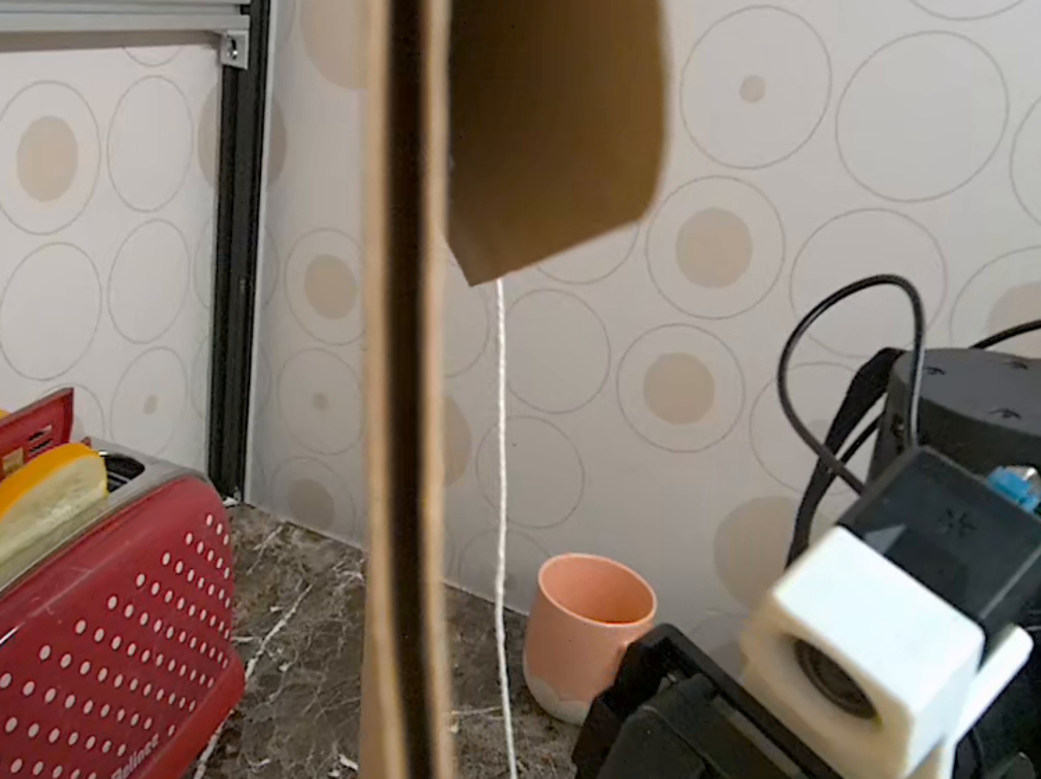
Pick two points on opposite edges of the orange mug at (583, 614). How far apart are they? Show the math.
Real span ≈ 11.4 cm
Edge pixels: (530, 691), (619, 563)
Span in the image = √((619 − 530)² + (691 − 563)²) = 156 px
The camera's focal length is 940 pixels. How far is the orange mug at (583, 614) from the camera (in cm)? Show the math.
Distance from the camera = focal length × real span ÷ span in the image = 940 × 11.4 ÷ 156 = 68.7 cm
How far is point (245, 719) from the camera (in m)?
0.669
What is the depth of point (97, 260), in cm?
76.6
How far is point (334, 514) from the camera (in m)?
0.974
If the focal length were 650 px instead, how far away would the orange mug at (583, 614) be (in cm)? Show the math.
Distance from the camera = focal length × real span ÷ span in the image = 650 × 11.4 ÷ 156 = 47.5 cm
